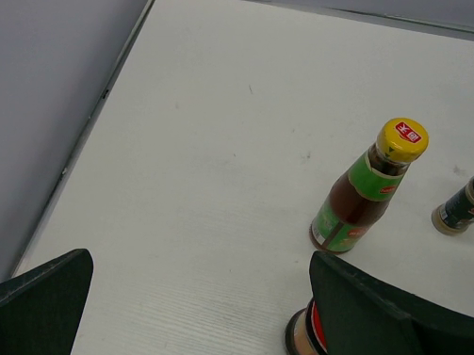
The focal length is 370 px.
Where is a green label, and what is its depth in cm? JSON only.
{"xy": [374, 185], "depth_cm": 28.4}
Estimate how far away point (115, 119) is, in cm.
49.6
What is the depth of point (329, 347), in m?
0.127
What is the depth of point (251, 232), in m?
0.425
